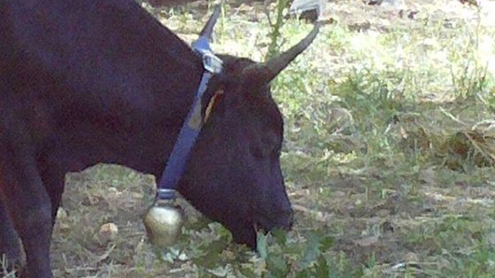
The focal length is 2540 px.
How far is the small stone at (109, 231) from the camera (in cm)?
974.8
